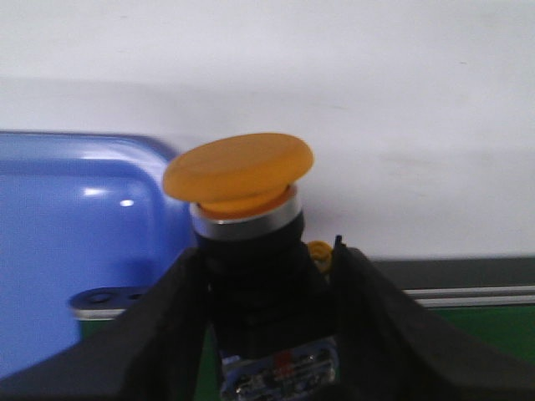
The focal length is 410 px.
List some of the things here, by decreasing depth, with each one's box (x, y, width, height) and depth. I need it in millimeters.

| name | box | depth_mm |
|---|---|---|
| blue plastic tray | [0, 133, 191, 244] | 244 |
| green board | [433, 305, 102, 58] | 211 |

